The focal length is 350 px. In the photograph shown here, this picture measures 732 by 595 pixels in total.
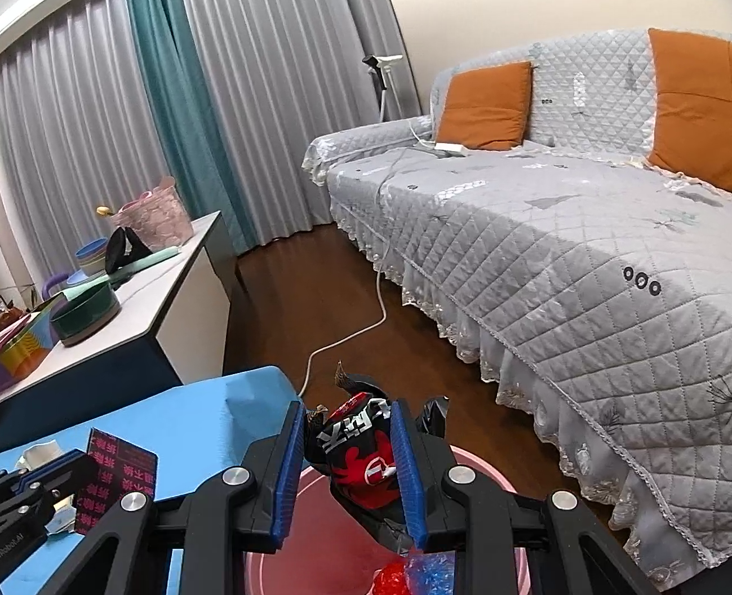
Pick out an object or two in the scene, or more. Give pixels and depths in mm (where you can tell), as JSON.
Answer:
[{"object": "black-and-red snack wrapper", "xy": [362, 466], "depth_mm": 110}, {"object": "blue-clear plastic scrap", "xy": [435, 584]}]

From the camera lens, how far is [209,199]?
194.7 cm

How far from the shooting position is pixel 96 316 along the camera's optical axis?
455 mm

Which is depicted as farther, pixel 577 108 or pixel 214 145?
pixel 214 145

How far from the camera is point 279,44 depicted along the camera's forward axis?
1.744m

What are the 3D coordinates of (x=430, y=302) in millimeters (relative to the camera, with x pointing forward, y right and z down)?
(855, 162, 11)

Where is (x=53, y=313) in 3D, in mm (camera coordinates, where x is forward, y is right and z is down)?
(491, -634, 15)

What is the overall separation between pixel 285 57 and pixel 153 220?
1.646 metres

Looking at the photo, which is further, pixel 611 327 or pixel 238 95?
pixel 238 95

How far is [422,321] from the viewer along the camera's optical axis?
1031mm

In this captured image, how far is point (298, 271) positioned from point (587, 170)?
1.343 meters

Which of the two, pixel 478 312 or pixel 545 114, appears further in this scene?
pixel 545 114

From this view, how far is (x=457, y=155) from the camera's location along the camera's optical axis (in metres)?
1.129

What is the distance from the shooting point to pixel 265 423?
43.4 cm

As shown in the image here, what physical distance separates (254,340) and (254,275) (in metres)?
0.687

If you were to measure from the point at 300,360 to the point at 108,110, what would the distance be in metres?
2.101

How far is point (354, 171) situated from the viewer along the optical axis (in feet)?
4.296

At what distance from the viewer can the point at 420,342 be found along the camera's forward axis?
940 mm
